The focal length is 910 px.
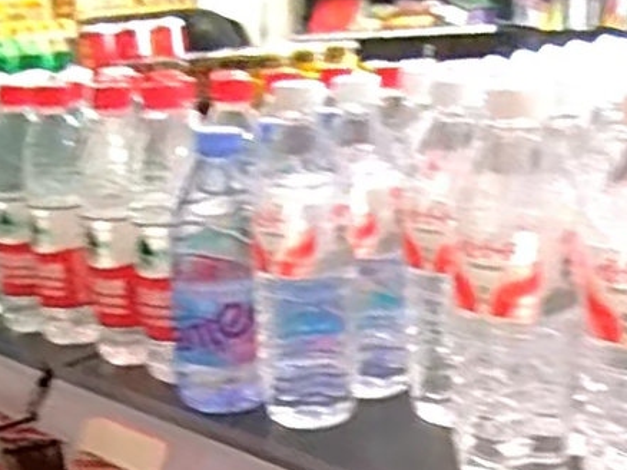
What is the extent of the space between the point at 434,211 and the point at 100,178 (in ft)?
0.892

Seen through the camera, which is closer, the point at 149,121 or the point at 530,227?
the point at 530,227

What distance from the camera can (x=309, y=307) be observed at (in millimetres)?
593

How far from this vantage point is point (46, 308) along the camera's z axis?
0.828 m

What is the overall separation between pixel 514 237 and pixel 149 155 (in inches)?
12.01

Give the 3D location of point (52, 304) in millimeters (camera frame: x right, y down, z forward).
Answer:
(-238, 63, 823)

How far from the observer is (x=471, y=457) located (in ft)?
1.717

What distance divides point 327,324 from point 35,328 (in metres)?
0.358

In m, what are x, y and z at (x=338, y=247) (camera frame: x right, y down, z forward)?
(0.016, 0.008, 0.580)

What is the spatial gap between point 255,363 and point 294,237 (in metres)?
0.111

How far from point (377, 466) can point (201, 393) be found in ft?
0.454

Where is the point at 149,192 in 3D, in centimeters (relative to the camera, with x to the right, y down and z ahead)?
(-12.2, -3.1, 67.7)

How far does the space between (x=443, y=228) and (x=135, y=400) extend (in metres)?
0.344

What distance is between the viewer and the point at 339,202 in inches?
23.25

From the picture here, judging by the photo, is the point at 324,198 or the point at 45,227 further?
the point at 45,227

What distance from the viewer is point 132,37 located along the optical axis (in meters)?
1.468

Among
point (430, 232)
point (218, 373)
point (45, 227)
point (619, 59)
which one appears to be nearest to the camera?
point (430, 232)

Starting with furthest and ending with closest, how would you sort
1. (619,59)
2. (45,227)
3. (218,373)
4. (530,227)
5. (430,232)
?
(619,59), (45,227), (218,373), (430,232), (530,227)

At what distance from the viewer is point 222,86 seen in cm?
73.1

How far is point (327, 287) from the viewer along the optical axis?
1.935 ft

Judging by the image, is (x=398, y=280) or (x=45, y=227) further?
(x=45, y=227)

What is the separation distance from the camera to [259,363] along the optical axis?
62.6cm

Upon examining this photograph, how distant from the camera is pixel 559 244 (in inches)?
18.19
